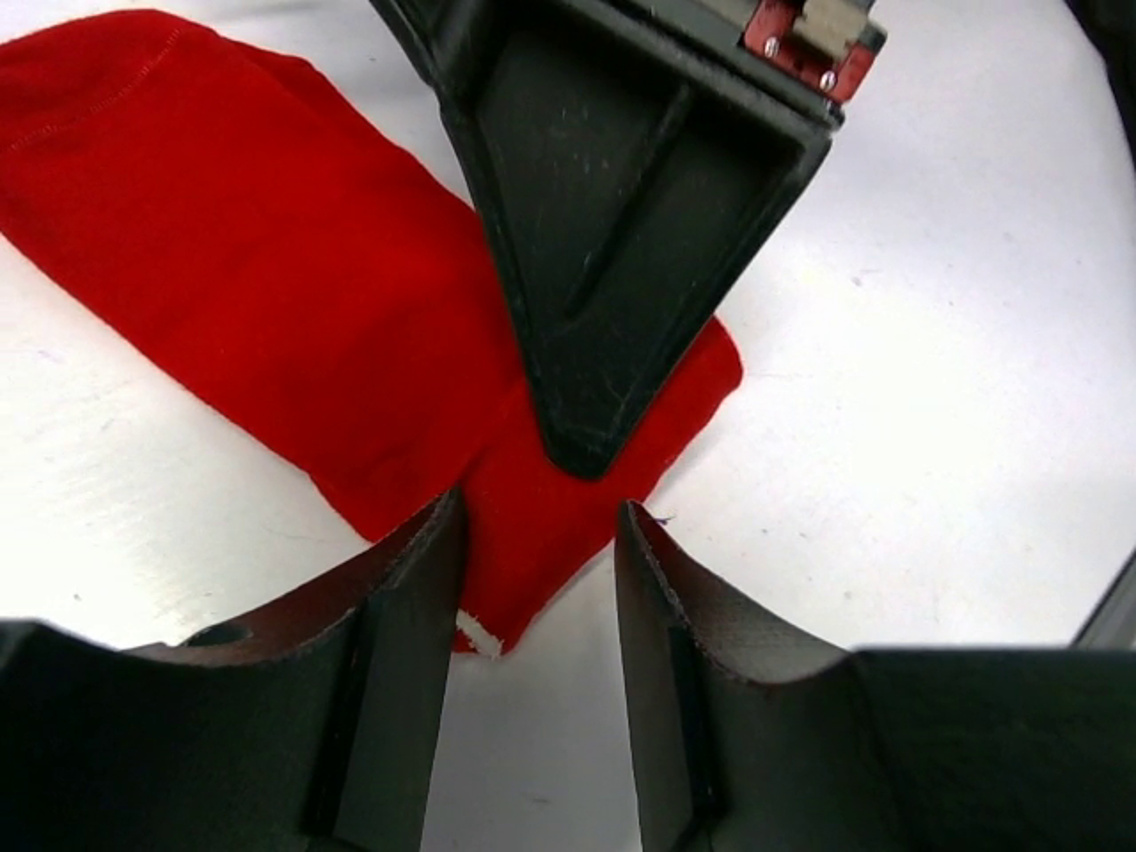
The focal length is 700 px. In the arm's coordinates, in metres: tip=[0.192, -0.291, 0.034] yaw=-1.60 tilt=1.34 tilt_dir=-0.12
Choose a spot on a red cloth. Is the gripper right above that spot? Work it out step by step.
Red cloth: at (196, 185)
Spot straight below the gripper: (523, 526)
Gap right in the image ≈ -0.086 m
Gap up in the image ≈ 0.079 m
Image right, in the arm's axes = (cos(yaw), sin(yaw)) = (cos(-1.60), sin(-1.60)) = (-0.029, -1.000)
Image up, in the arm's axes = (-sin(yaw), cos(yaw)) = (1.000, -0.029)
Move = gap right * image right + gap up * image up = -0.086 * (-0.029, -1.000) + 0.079 * (1.000, -0.029) = (0.081, 0.084) m
Goal = tip + move = (0.192, -0.291) + (0.081, 0.084) = (0.273, -0.207) m
Distance to move = sqrt(0.081^2 + 0.084^2) = 0.117 m
Lined up (within 0.02 m)? 0.117 >= 0.02, so no
